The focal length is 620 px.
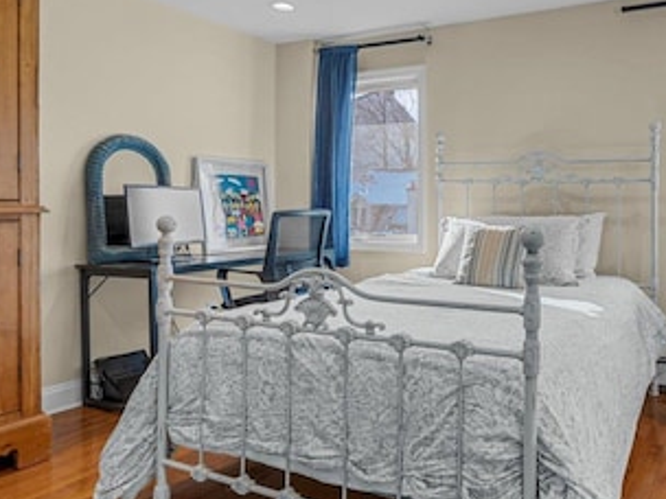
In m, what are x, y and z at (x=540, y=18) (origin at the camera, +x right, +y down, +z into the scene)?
(1.32, -1.48, 3.72)

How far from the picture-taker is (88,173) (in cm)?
382

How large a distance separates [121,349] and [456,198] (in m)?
2.21

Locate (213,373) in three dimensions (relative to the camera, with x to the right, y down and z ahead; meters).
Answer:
(-0.38, 0.42, 2.36)

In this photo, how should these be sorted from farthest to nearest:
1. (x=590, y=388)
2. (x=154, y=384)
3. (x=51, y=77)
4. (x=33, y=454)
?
(x=51, y=77)
(x=33, y=454)
(x=154, y=384)
(x=590, y=388)

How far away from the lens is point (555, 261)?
312cm

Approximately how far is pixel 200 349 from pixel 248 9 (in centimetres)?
260

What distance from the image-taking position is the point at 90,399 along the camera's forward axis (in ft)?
12.7

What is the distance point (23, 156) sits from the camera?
298 cm

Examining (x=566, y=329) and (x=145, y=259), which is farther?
(x=145, y=259)

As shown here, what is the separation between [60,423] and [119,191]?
1.28 m

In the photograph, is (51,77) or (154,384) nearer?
(154,384)

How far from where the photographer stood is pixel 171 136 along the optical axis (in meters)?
4.28

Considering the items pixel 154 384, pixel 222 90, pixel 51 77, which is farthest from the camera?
pixel 222 90

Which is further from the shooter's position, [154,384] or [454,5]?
[454,5]

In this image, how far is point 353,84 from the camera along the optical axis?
448 centimetres

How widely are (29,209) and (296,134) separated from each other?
2286 millimetres

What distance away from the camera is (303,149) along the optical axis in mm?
4892

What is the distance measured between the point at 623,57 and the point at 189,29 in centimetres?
282

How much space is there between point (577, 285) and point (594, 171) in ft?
2.89

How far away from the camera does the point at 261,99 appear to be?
194 inches

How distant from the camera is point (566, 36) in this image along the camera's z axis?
361cm

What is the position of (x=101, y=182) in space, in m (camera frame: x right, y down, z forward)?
(-1.23, -0.39, 3.86)
